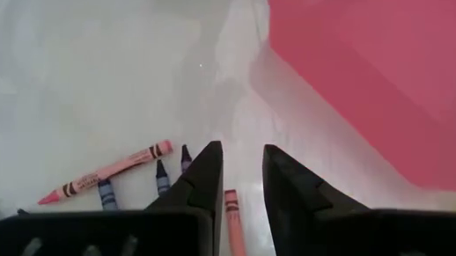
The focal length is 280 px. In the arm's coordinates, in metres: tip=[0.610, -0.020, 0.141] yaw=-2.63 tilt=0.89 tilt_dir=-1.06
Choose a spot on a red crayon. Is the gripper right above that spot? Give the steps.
Red crayon: at (232, 223)
Where the gripper would land: (230, 205)
Error right in the picture ~ 0.000 m
Error up in the picture ~ -0.012 m
Picture right, in the arm's axes = (cos(yaw), sin(yaw)) = (cos(-2.63), sin(-2.63)) = (-0.872, -0.490)
Picture up, in the arm's axes = (-sin(yaw), cos(yaw)) = (0.490, -0.872)
Move = error right * picture right + error up * picture up = 0.000 * (-0.872, -0.490) + (-0.012) * (0.490, -0.872) = (-0.006, 0.010) m
New position = tip + move = (0.610, -0.020) + (-0.006, 0.010) = (0.604, -0.010) m
Distance to move = sqrt((-0.006)**2 + 0.010**2) = 0.012 m
Lined up (within 0.02 m)? 0.012 < 0.02, so yes
